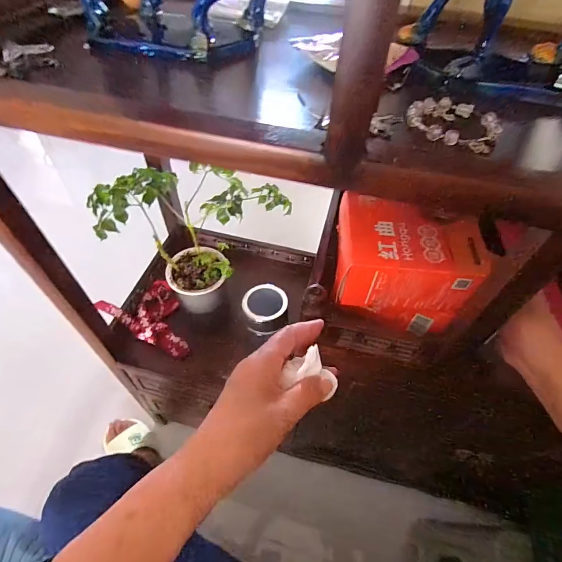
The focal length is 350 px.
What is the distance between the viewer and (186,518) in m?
0.196

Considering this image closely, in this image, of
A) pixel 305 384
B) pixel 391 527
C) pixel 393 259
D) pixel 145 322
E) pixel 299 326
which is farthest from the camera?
pixel 391 527

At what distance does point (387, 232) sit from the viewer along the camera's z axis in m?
0.346

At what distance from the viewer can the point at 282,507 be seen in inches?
57.02

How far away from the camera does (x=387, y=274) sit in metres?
0.327

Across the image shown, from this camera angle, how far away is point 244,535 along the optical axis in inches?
55.06

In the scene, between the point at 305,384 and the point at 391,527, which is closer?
the point at 305,384

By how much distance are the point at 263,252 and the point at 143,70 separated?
1.578 ft

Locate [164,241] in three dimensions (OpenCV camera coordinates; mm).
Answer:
(-268, -90, 798)

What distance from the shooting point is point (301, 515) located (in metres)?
1.422

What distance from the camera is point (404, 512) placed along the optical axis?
1354mm

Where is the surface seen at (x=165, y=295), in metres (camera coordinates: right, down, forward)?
(-0.248, 0.031, 0.741)

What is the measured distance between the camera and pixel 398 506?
1374mm

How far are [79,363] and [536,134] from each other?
1538 millimetres

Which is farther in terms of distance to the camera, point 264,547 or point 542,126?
point 264,547

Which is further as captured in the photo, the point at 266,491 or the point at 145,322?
the point at 266,491

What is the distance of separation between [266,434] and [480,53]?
13.40 inches

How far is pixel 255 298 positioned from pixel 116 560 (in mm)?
406

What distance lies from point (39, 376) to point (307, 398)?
1.405m

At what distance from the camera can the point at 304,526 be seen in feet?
4.629

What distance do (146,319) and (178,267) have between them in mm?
152

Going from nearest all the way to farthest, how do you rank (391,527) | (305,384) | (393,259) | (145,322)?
1. (305,384)
2. (393,259)
3. (145,322)
4. (391,527)

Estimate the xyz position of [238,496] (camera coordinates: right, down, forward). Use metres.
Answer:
(-0.178, 0.908, 1.459)
